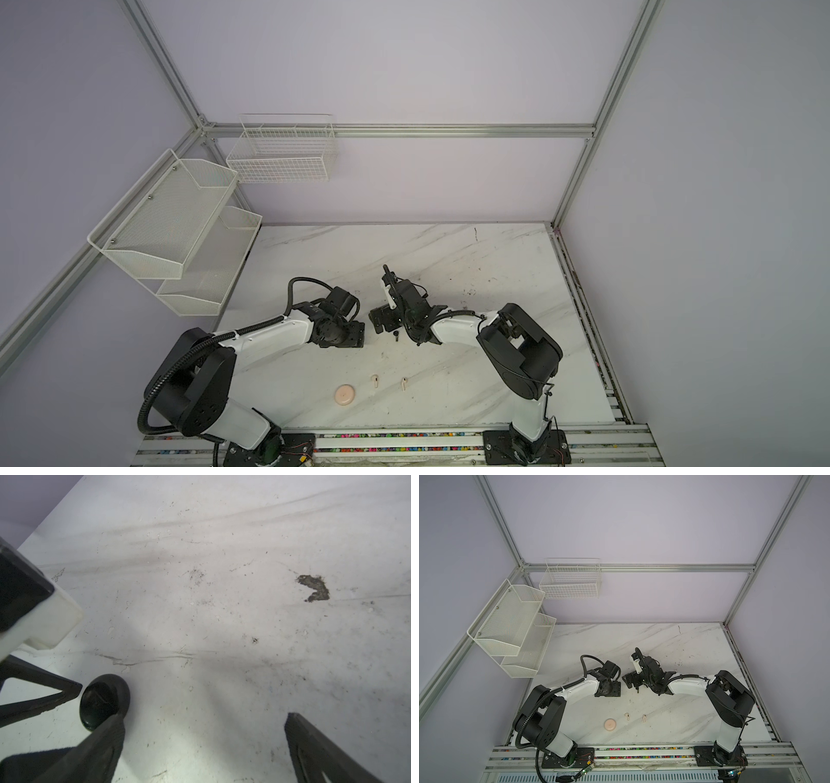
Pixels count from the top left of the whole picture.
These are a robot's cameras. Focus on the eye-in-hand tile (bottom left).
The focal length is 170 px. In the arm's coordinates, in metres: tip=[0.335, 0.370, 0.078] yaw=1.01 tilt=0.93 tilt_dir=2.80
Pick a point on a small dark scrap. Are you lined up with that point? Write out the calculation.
Small dark scrap: at (323, 591)
Going straight down, the gripper lands at: (223, 720)
Offset right in the image ~ 0.099 m
Offset up in the image ~ 0.100 m
Image right, in the arm's axes = (cos(yaw), sin(yaw)) = (cos(1.01), sin(1.01)) = (0.532, 0.847)
Image up, in the arm's axes = (-sin(yaw), cos(yaw)) = (-0.847, 0.532)
Move = offset right * image right + offset up * image up = 0.099 * (0.532, 0.847) + 0.100 * (-0.847, 0.532) = (-0.032, 0.137) m
New position = tip + move = (0.335, 0.370) + (-0.032, 0.137) = (0.303, 0.507) m
Length of the move = sqrt((-0.032)**2 + 0.137**2) = 0.141 m
Lined up (within 0.02 m)? 0.141 >= 0.02, so no
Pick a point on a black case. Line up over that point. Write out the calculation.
Black case: at (103, 704)
Going straight down, the gripper lands at: (223, 720)
Offset right in the image ~ -0.105 m
Offset up in the image ~ 0.011 m
Image right, in the arm's axes = (cos(yaw), sin(yaw)) = (cos(1.01), sin(1.01)) = (0.532, 0.847)
Image up, in the arm's axes = (-sin(yaw), cos(yaw)) = (-0.847, 0.532)
Move = offset right * image right + offset up * image up = -0.105 * (0.532, 0.847) + 0.011 * (-0.847, 0.532) = (-0.065, -0.083) m
New position = tip + move = (0.335, 0.370) + (-0.065, -0.083) = (0.270, 0.287) m
Length of the move = sqrt((-0.065)**2 + (-0.083)**2) = 0.105 m
Lined up before moving (within 0.02 m)? 0.105 >= 0.02, so no
